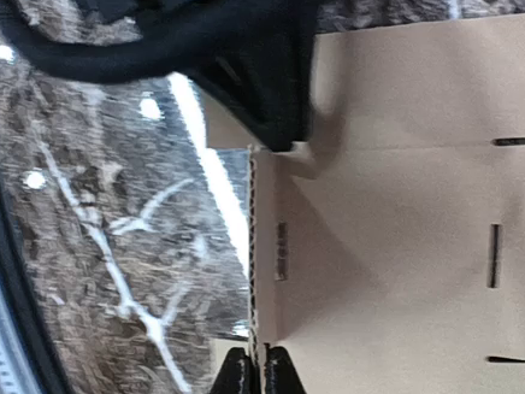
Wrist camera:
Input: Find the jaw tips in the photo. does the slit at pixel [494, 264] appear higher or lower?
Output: Higher
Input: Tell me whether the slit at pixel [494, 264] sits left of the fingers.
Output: Nope
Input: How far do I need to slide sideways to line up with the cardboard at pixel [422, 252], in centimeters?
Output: 7.7 cm right
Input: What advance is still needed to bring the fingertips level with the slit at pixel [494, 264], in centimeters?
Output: 6.6 cm
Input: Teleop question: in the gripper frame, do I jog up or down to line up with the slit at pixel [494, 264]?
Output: Down
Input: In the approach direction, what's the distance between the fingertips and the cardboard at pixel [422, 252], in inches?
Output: 3.2 in
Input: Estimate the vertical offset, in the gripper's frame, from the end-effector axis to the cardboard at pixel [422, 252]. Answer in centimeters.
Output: 3.2 cm down
